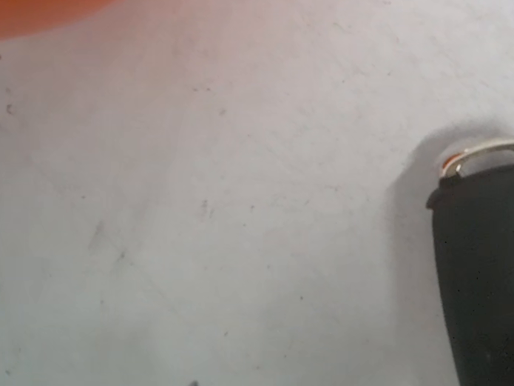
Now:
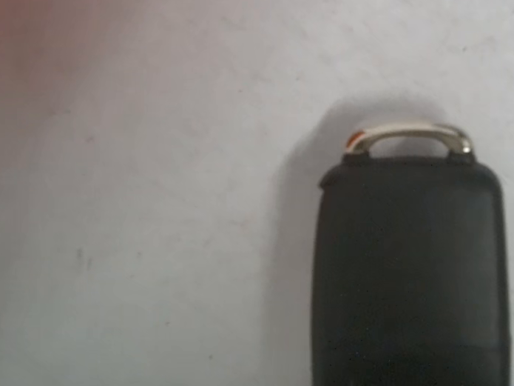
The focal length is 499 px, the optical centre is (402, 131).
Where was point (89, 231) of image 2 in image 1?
[215, 186]
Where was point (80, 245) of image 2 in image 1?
[206, 197]
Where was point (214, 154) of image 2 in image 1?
[318, 130]
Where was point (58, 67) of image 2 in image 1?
[204, 55]
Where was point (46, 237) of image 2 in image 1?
[180, 189]
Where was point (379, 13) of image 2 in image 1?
[457, 27]
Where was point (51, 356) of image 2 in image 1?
[174, 287]
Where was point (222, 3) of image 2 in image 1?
[335, 12]
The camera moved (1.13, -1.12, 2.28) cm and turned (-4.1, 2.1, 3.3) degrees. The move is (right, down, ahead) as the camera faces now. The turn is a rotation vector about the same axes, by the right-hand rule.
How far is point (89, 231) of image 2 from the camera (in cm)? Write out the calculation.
Match in image 1: (215, 186)
Lens distortion: small, but non-square pixels can throw off triangulation
Depth by eye ≈ 9.5 cm
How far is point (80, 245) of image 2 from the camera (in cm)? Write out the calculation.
Match in image 1: (206, 197)
Lens distortion: small, but non-square pixels can throw off triangulation
Depth by eye ≈ 9.5 cm
